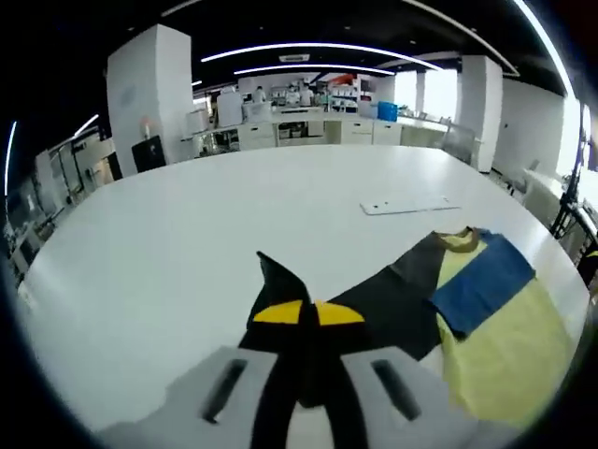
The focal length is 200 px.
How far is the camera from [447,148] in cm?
207.0

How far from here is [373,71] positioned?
468.8cm

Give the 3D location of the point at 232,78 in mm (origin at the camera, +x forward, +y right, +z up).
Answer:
(4183, -2080, 4065)

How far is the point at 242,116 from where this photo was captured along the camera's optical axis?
1.94m

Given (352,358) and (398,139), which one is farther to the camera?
(398,139)

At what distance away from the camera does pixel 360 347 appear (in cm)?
6.8

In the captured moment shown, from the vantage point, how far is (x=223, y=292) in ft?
0.85

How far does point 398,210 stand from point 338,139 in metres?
2.04

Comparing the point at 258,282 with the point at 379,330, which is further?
the point at 258,282

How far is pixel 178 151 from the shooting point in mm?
2141

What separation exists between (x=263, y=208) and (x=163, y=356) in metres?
0.36

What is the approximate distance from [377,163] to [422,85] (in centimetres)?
572.7

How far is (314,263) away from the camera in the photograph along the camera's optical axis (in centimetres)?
30.5

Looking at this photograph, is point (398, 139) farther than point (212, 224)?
Yes

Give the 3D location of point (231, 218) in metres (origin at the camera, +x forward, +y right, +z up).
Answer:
(0.418, -0.166, 0.011)

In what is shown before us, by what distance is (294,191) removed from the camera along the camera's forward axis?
0.51m

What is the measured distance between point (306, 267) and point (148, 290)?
0.944ft
